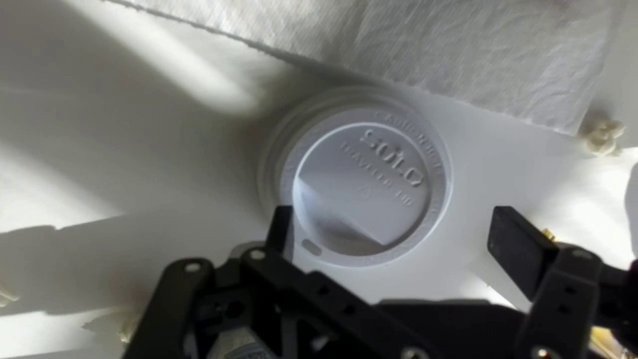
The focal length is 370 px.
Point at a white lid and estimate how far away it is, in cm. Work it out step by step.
Position in the image: (355, 162)
Edges: (295, 108), (415, 245)
Apparent size = √((415 − 295)² + (245 − 108)²) = 182 px
Real size ≈ 8.3 cm
Depth = focal length × real size / apparent size = 370 × 8.3 / 182 = 16.9 cm
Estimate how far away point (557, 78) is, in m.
0.156
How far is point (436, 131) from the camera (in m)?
0.174
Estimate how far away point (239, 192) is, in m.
0.178
